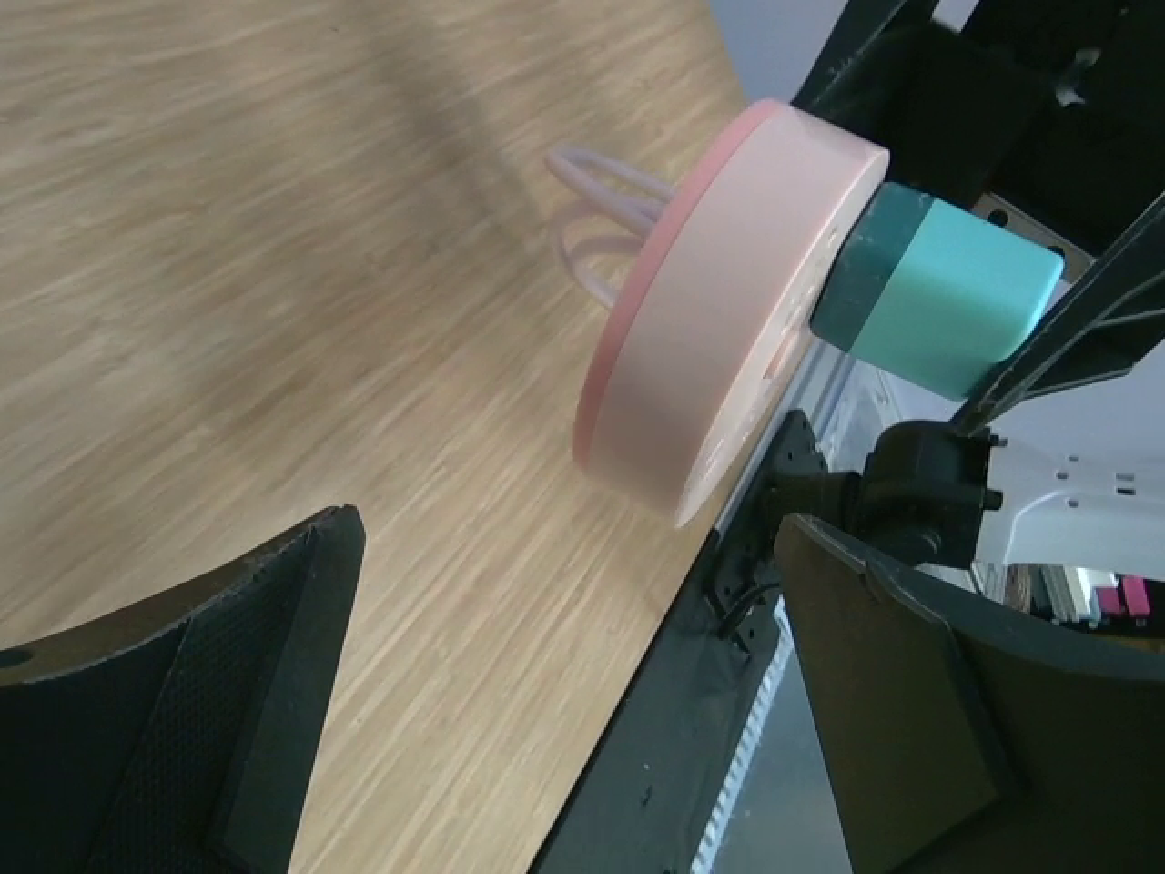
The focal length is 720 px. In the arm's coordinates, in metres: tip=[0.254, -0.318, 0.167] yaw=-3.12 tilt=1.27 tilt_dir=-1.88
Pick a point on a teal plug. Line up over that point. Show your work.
Teal plug: pixel (932, 295)
Spot straight below the gripper: (255, 566)
Error right in the image ≈ 0.053 m
Error up in the image ≈ 0.051 m
Image right, in the arm's axes = (cos(yaw), sin(yaw)) = (cos(-3.12), sin(-3.12)) = (-1.000, -0.022)
Image up, in the arm's axes = (-sin(yaw), cos(yaw)) = (0.022, -1.000)
Move = error right * image right + error up * image up = 0.053 * (-1.000, -0.022) + 0.051 * (0.022, -1.000) = (-0.052, -0.052) m
Goal = tip + move = (0.254, -0.318) + (-0.052, -0.052) = (0.202, -0.370) m
Distance to move = sqrt((-0.052)^2 + (-0.052)^2) = 0.074 m
Lined up to begin with (within 0.02 m)? 0.074 >= 0.02, so no
